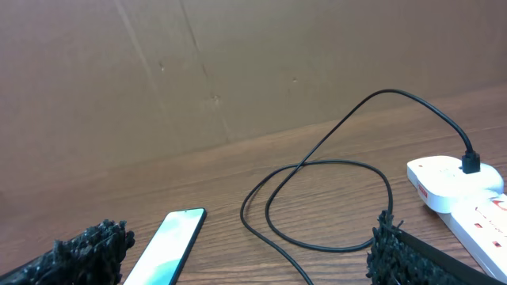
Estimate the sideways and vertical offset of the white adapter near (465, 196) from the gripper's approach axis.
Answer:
Right 21.5 centimeters, down 8.6 centimeters.
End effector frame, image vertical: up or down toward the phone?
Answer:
Down.
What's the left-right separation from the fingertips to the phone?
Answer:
Left 12.4 centimeters.
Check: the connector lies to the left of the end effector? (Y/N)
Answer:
N.
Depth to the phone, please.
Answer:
~35.0 centimeters.
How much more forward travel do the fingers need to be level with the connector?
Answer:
~15.7 centimeters.
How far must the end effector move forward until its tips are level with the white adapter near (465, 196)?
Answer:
~14.0 centimeters.
